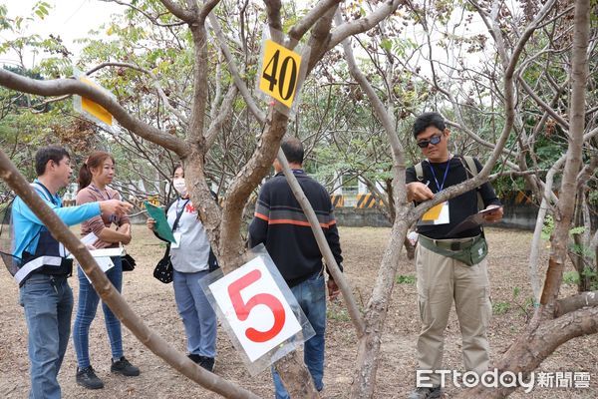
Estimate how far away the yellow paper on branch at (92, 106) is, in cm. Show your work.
Endpoints: (75, 69), (113, 131)
Physical size ≈ 24.7 cm
Apparent size = √((113 − 75)² + (131 − 69)²) = 73 px
Focal length ≈ 490 px
Distance from the camera = focal length × physical size / apparent size = 490 × 24.7 / 73 = 165.8 cm
